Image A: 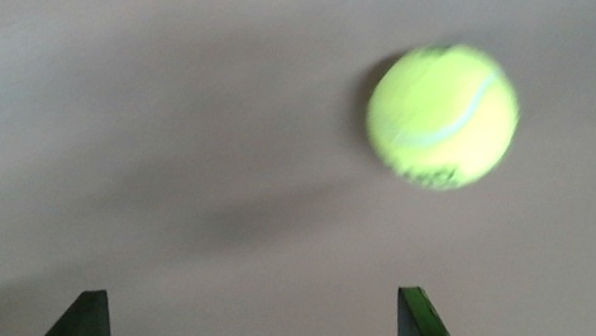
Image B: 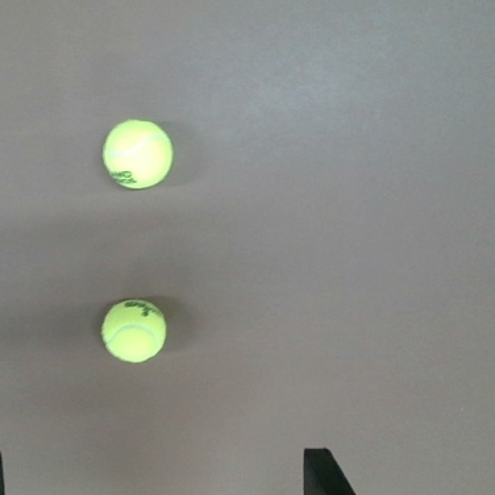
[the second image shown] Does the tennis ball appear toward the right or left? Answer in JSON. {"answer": "left"}
